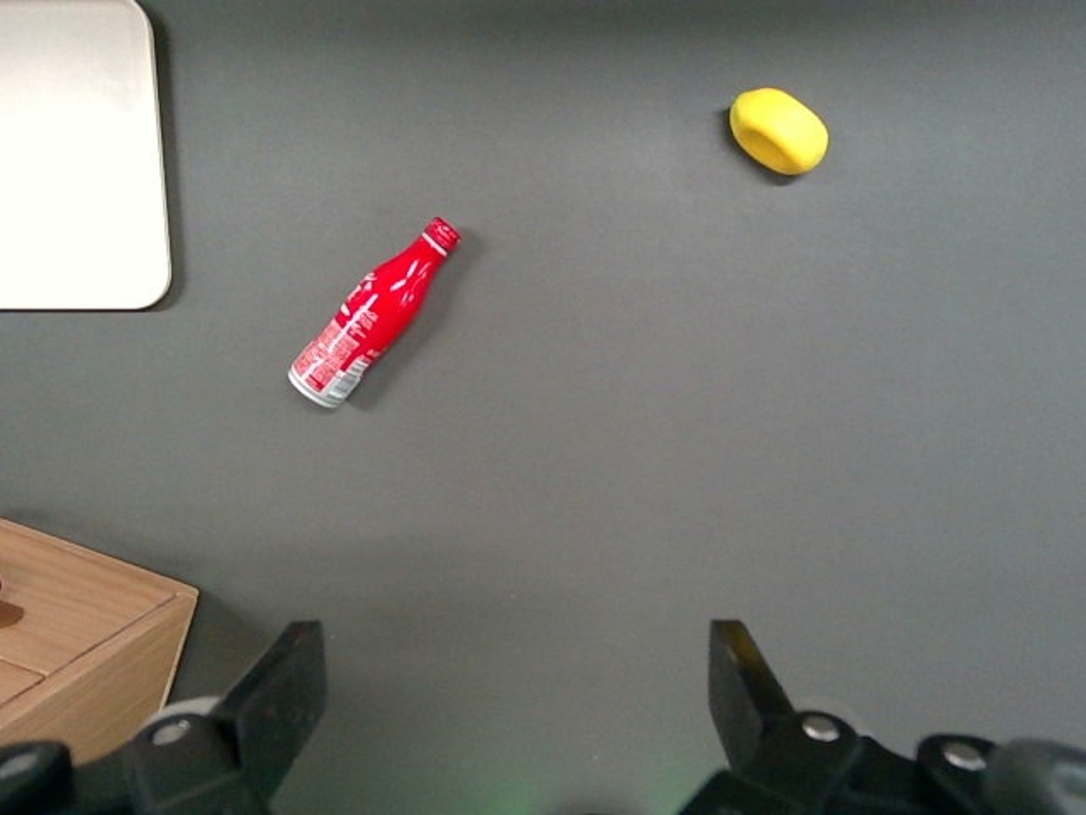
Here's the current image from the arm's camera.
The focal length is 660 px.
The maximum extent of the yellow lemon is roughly 85 millimeters.
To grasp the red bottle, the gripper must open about 51 millimeters.
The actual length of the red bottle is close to 190 millimeters.
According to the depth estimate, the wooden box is 497 millimeters from the camera.
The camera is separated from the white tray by 581 millimeters.
